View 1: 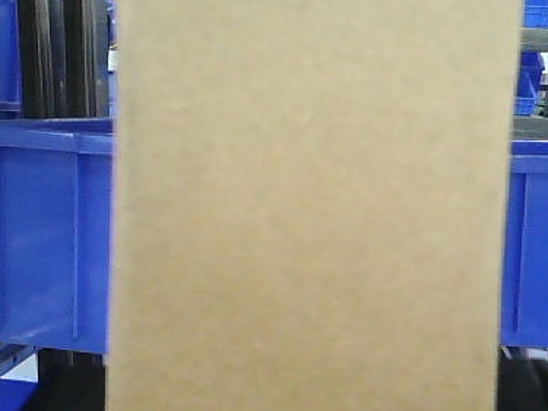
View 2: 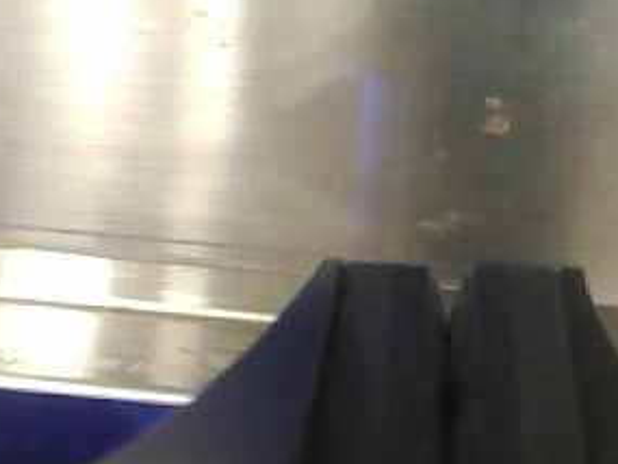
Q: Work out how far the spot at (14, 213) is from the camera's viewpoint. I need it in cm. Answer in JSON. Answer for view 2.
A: {"result_cm": 21.8}
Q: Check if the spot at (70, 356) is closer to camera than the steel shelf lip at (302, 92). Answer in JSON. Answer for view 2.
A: {"result": false}
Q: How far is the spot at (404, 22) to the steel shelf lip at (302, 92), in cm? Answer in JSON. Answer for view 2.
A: {"result_cm": 2.3}
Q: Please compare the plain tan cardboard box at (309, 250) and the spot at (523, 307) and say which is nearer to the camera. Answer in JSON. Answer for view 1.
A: {"result": "plain tan cardboard box at (309, 250)"}
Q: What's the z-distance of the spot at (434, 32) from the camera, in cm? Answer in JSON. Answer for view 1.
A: {"result_cm": 8.1}
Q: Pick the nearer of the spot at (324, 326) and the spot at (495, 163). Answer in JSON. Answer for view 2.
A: {"result": "spot at (324, 326)"}
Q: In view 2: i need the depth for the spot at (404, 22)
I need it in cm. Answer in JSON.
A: {"result_cm": 19.3}
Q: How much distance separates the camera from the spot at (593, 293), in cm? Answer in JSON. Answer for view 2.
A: {"result_cm": 21.0}
